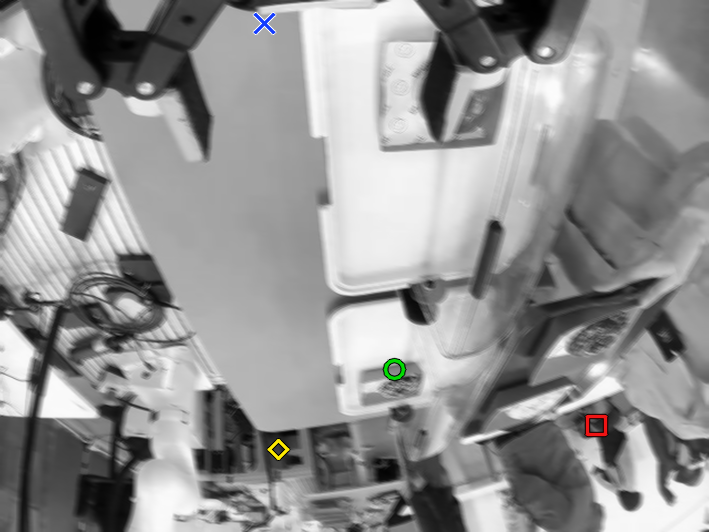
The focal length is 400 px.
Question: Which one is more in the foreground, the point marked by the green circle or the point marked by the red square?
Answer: The point marked by the green circle

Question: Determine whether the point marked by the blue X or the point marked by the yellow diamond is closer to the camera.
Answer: The point marked by the blue X

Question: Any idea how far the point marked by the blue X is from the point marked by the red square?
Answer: Approx. 399.5 centimeters

